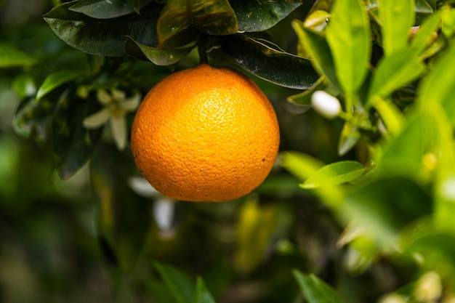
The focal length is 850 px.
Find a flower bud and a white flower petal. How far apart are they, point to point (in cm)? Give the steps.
Flower bud: pixel (325, 104), depth ~ 45.3 cm
White flower petal: pixel (119, 131), depth ~ 48.6 cm
Difference in the image plane ~ 11.5 cm
Depth difference = 48.6 - 45.3 = 3.3 cm
Distance = sqrt(difference in the image plane**2 + depth difference**2) = sqrt(11.5**2 + 3.3**2) = 12.0 cm
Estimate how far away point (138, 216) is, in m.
0.55
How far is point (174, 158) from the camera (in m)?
0.36
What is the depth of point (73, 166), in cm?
45.6
